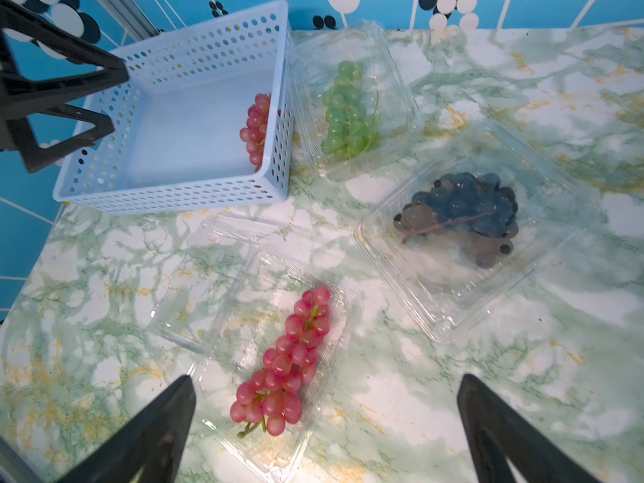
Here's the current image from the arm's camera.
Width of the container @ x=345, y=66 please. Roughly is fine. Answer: 0.16 meters
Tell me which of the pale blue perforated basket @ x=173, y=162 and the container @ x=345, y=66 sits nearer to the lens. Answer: the container
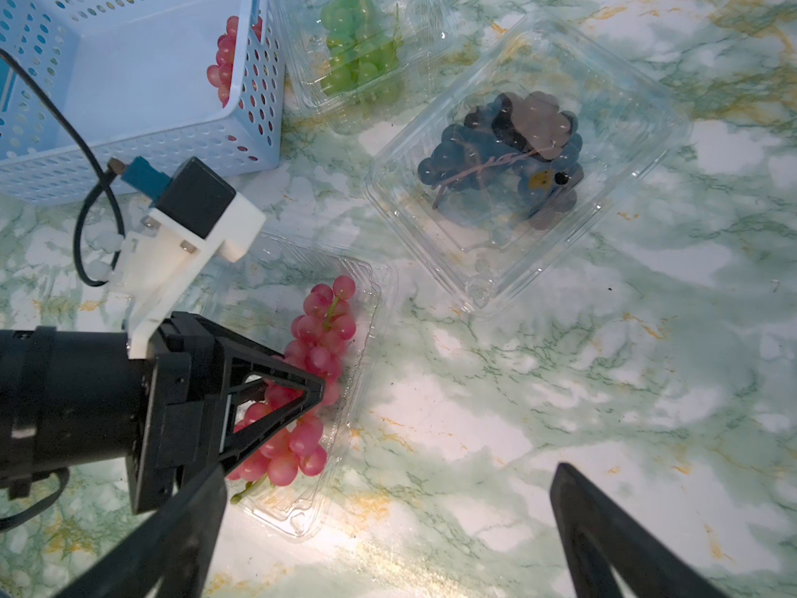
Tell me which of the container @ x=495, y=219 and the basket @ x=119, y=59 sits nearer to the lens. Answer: the container
